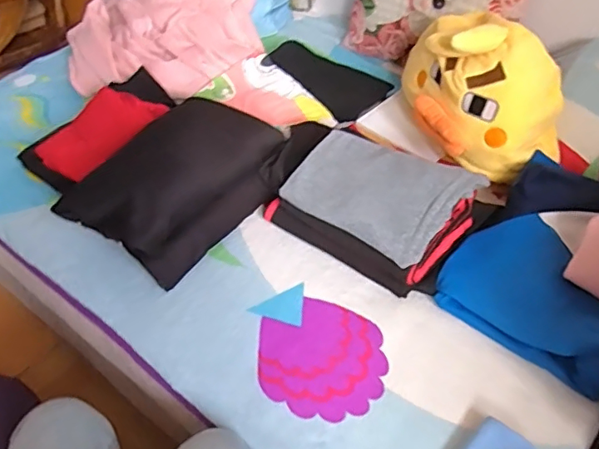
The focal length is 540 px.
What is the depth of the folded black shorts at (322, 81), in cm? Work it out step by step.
Endpoints: (267, 55), (378, 104)
Physical span ~ 24.3 cm
Span in pixels = sqrt((378 - 267)**2 + (104 - 55)**2) = 121 px
Distance from the camera = focal length * physical span / span in pixels = 540 * 24.3 / 121 = 108.4 cm
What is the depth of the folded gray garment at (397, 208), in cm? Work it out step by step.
Endpoints: (279, 194), (489, 183)
Physical span ~ 29.8 cm
Span in pixels = sqrt((489 - 279)**2 + (194 - 183)**2) = 210 px
Distance from the camera = focal length * physical span / span in pixels = 540 * 29.8 / 210 = 76.6 cm
